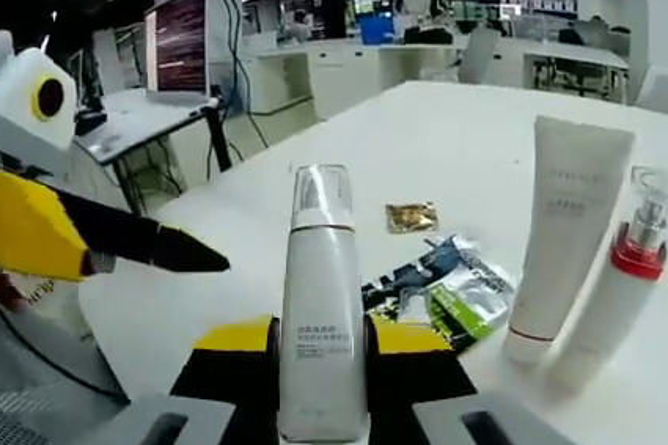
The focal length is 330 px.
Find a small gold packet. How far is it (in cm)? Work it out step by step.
Pixel: (412, 216)
Edge pixels: (387, 220), (436, 216)
Size in pixels = sqrt((436 - 387)^2 + (220 - 216)^2) = 49 px
Physical size ≈ 6.4 cm
Distance = focal length * physical size / size in pixels = 330 * 6.4 / 49 = 43.1 cm
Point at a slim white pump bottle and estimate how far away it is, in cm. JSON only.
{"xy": [322, 323], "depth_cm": 10.1}
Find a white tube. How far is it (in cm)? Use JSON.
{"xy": [560, 241], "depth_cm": 15.8}
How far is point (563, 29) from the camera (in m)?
2.582
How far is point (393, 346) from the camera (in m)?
0.088
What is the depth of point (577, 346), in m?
0.155
